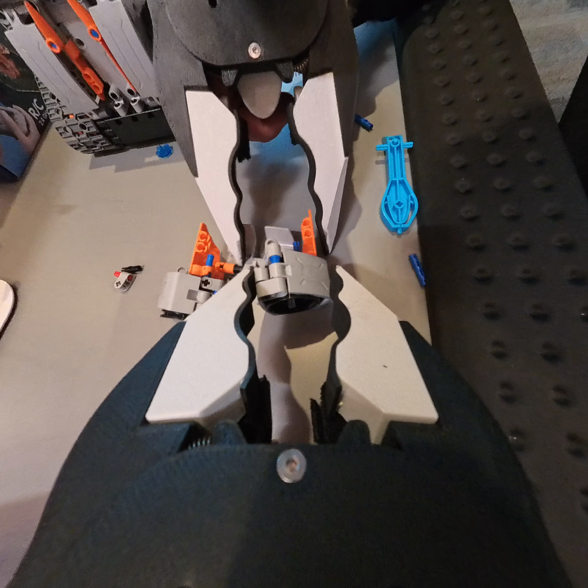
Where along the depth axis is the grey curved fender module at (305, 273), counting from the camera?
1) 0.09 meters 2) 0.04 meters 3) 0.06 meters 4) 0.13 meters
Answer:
4
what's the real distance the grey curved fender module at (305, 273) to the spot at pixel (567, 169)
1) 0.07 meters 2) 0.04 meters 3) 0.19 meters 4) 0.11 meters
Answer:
3
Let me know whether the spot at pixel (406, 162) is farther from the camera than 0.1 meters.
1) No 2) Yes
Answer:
2
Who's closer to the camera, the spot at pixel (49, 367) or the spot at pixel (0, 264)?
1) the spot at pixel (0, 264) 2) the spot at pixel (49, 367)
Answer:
2
